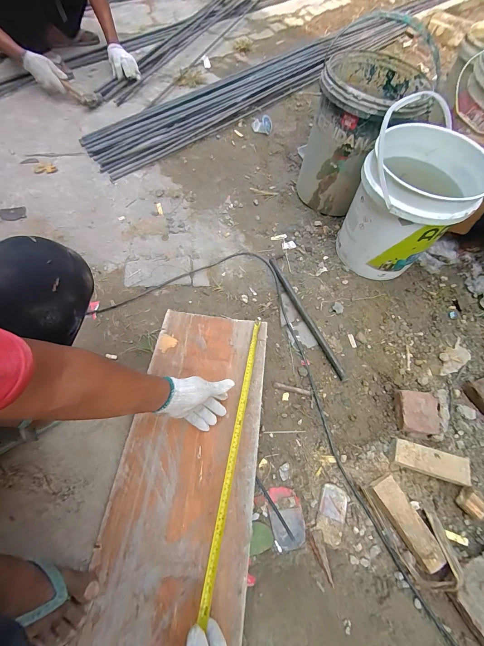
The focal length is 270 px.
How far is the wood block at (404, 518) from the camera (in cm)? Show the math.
Edge pixels: (377, 480), (440, 570)
Physical size ≈ 23.7 cm
Size in the image = √((440 − 377)² + (570 − 480)²) = 110 px
Depth = focal length × physical size / size in the image = 270 × 23.7 / 110 = 58.2 cm
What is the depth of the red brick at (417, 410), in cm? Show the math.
Edge pixels: (395, 411), (439, 411)
Physical size ≈ 11.2 cm
Size in the image = 439 − 395 = 44 px
Depth = focal length × physical size / size in the image = 270 × 11.2 / 44 = 68.7 cm
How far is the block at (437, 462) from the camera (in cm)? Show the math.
Edge pixels: (394, 451), (470, 474)
Physical size ≈ 19.0 cm
Size in the image = √((470 − 394)² + (474 − 451)²) = 79 px
Depth = focal length × physical size / size in the image = 270 × 19.0 / 79 = 64.9 cm
